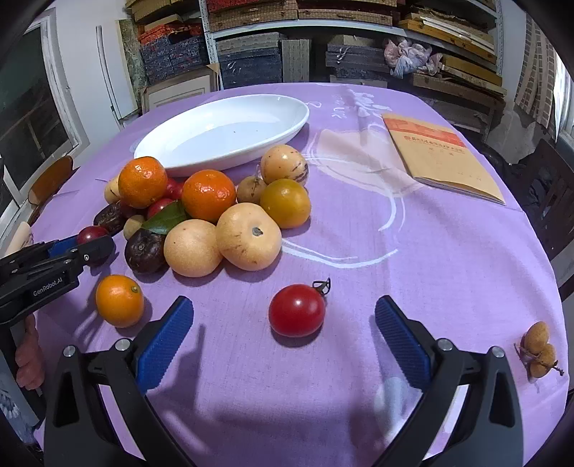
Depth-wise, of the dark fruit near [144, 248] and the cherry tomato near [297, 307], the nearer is the cherry tomato.
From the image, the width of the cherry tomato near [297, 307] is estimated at 3 cm.
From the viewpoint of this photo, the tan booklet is 23 cm away.
